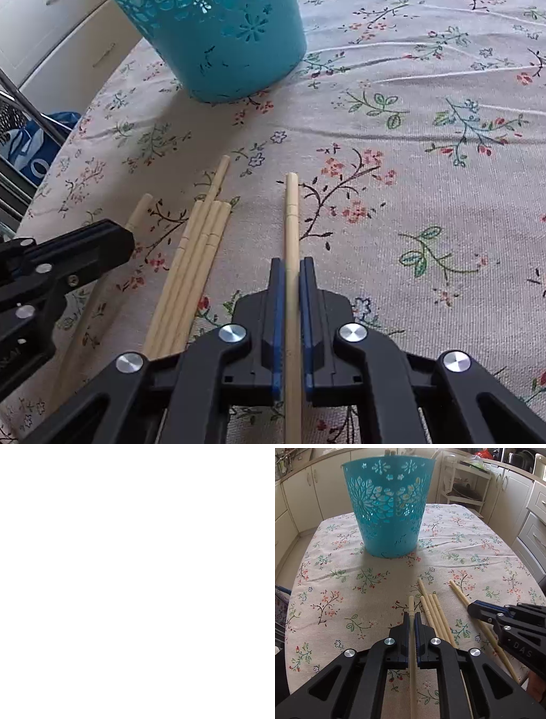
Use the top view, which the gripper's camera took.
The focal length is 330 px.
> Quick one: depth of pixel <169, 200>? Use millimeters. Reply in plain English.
Pixel <169, 200> sits 186 millimetres from the camera.
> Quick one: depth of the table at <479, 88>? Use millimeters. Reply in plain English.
The table at <479, 88> sits 144 millimetres from the camera.
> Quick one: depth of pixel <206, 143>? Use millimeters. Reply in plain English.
Pixel <206, 143> sits 201 millimetres from the camera.
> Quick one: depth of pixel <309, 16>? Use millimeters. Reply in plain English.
Pixel <309, 16> sits 243 millimetres from the camera.
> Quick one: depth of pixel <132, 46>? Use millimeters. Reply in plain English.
Pixel <132, 46> sits 1206 millimetres from the camera.
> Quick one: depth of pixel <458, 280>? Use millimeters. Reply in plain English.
Pixel <458, 280> sits 108 millimetres from the camera.
